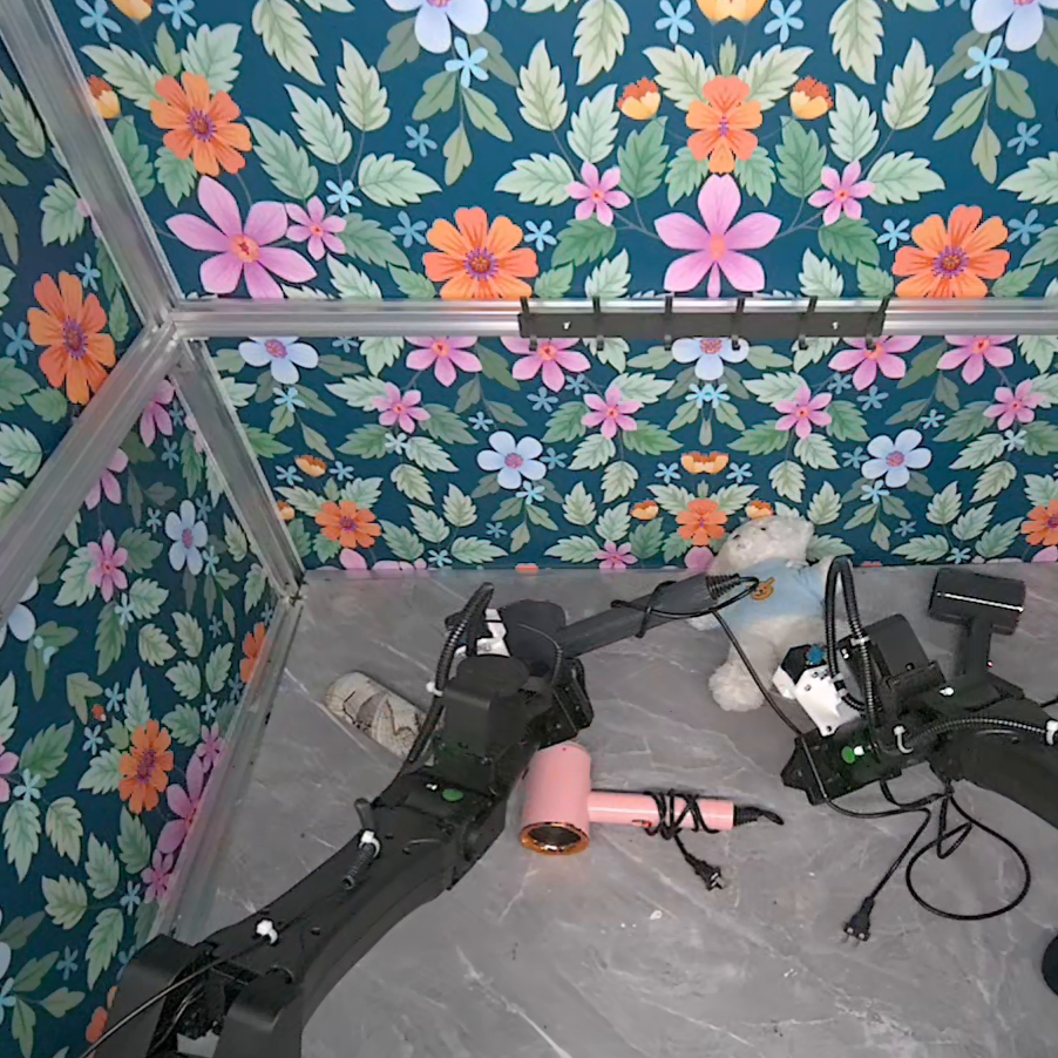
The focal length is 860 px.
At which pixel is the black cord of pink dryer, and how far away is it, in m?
(679, 811), 0.939 m
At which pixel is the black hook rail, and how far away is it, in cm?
(733, 325), 94.0 cm
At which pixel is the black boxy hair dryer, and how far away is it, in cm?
(987, 604), 112.2 cm
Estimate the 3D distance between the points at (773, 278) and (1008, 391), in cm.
33.3
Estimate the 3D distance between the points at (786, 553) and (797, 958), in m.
0.507
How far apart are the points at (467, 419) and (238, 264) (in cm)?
28.7
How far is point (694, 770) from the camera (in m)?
1.031
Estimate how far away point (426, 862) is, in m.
0.581
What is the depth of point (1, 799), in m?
0.745
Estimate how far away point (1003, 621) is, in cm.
112.2
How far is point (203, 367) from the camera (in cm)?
99.2
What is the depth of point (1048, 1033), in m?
0.840
